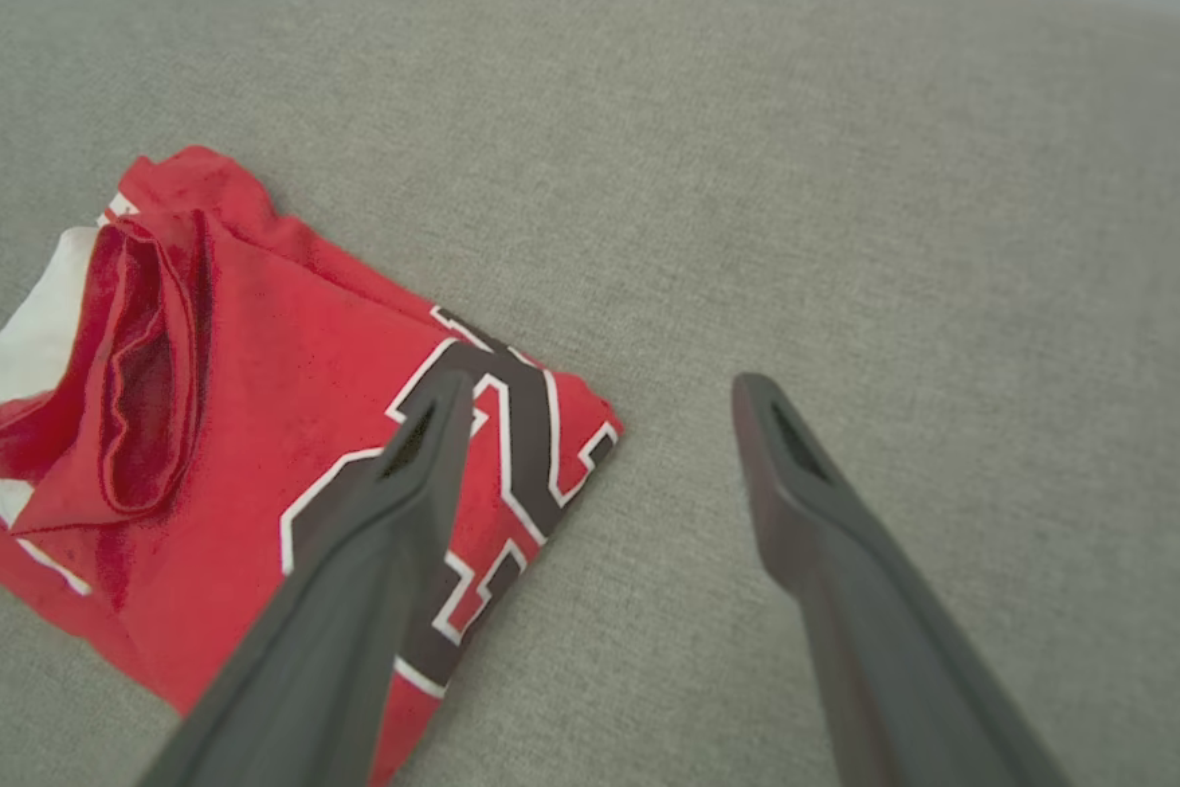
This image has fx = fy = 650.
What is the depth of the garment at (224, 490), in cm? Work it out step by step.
Actual size ≈ 15.8 cm
Endpoints: (116, 664), (365, 267)
Apparent size = √((365 - 116)² + (664 - 267)²) = 469 px
Distance from the camera = focal length · actual size / apparent size = 650 · 15.8 / 469 = 21.9 cm
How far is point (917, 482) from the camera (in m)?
0.202
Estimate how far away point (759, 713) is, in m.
0.182
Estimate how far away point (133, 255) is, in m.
0.215
